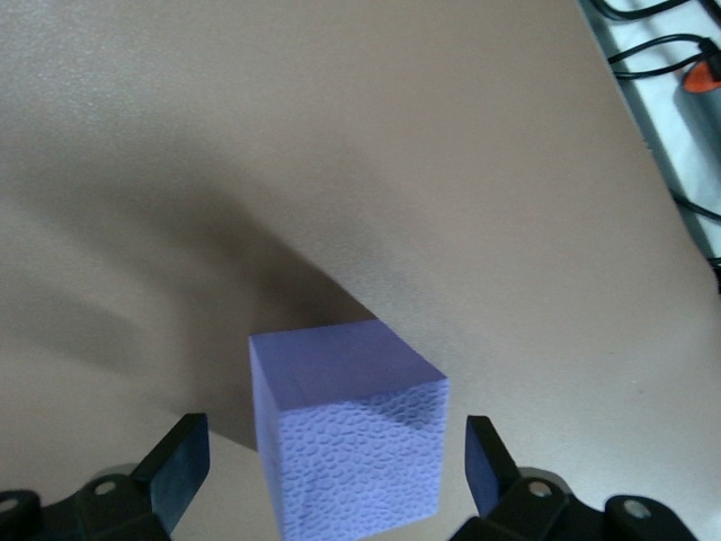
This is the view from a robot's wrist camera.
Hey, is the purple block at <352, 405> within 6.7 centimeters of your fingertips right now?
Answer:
Yes
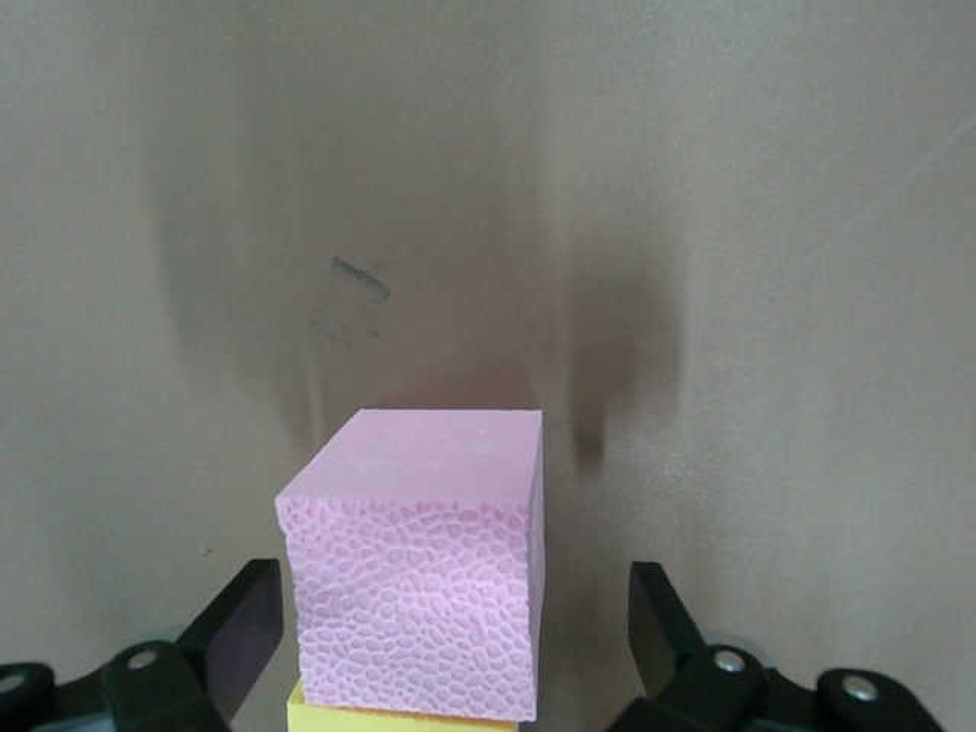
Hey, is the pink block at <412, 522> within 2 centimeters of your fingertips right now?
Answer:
No
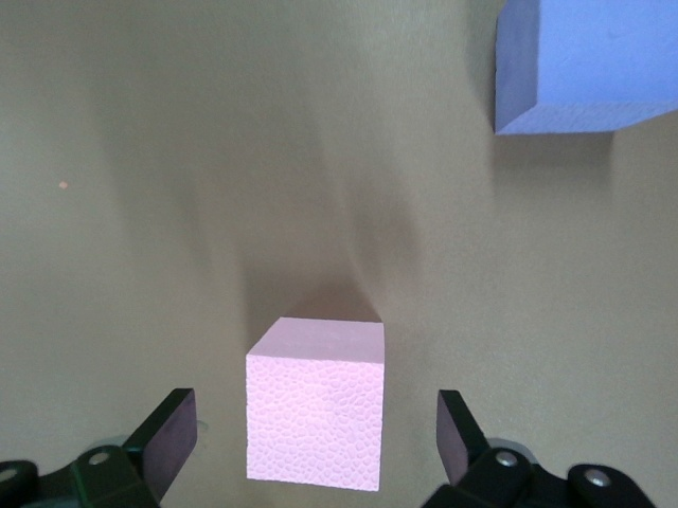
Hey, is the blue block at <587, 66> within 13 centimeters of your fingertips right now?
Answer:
No
